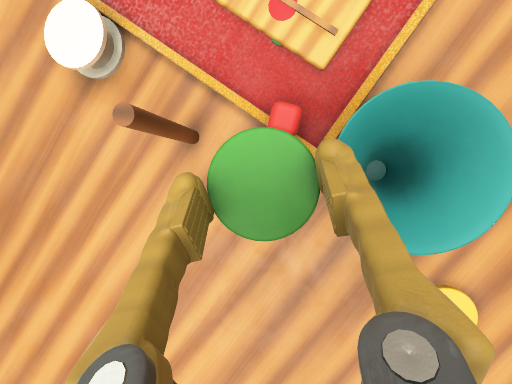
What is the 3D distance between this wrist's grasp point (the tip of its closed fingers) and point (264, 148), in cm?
1.8

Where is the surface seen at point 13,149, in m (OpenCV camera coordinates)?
(-0.303, -0.053, 0.329)

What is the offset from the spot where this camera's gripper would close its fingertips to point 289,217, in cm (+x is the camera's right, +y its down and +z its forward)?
(1.5, 1.8, 0.0)

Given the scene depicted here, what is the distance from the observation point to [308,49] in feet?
0.85

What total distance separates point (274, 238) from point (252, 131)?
0.06m

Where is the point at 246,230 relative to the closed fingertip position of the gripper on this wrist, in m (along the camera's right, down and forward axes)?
(-0.008, 0.025, 0.003)

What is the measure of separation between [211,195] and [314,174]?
55 mm

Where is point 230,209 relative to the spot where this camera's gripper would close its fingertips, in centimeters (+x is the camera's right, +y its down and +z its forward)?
(-1.6, 1.4, 0.4)

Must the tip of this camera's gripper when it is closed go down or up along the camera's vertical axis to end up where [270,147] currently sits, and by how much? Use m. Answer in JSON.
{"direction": "up", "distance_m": 0.018}

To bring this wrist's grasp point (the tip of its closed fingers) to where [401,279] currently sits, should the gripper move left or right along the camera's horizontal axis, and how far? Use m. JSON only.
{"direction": "right", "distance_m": 0.033}

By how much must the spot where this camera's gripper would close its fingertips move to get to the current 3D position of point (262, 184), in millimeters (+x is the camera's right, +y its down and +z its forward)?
(1, 1, 0)

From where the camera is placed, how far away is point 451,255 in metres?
0.26

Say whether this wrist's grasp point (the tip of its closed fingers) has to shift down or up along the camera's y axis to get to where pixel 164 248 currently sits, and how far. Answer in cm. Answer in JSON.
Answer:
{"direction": "down", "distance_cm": 2.6}

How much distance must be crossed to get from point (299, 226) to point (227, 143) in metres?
0.06

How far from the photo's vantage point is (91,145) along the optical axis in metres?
0.31

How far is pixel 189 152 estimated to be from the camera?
29.5 centimetres

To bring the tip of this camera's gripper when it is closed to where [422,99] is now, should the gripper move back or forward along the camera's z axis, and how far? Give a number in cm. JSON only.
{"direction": "forward", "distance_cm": 3.8}

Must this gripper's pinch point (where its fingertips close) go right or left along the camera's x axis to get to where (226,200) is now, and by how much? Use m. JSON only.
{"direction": "left", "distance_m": 0.018}

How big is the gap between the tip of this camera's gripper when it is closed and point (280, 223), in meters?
0.02

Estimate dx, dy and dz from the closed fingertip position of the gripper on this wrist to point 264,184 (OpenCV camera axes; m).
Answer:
(0.002, 0.001, 0.000)
